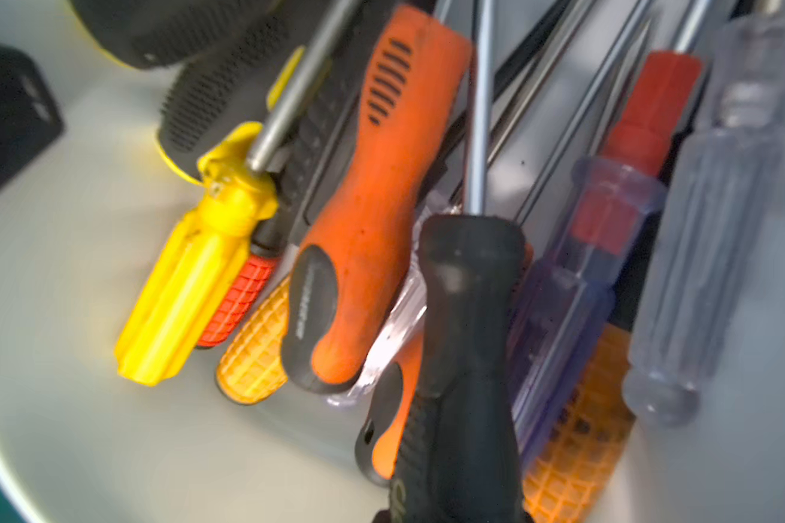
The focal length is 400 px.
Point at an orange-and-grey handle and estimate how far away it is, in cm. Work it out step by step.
Position in the image: (361, 221)
Edge pixels: (305, 388), (440, 23)
Size in the image = sqrt((440 - 305)**2 + (388 - 23)**2) = 389 px
True size ~ 8.2 cm
Depth = focal length * true size / size in the image = 400 * 8.2 / 389 = 8.4 cm
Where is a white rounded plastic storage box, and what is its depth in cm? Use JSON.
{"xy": [112, 470], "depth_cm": 11.6}
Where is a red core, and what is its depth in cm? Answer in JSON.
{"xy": [597, 240], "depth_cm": 9.2}
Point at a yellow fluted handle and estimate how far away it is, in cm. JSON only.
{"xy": [192, 271], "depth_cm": 11.1}
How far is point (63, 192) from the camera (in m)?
0.096
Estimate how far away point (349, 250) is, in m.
0.095
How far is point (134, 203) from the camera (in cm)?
11.5
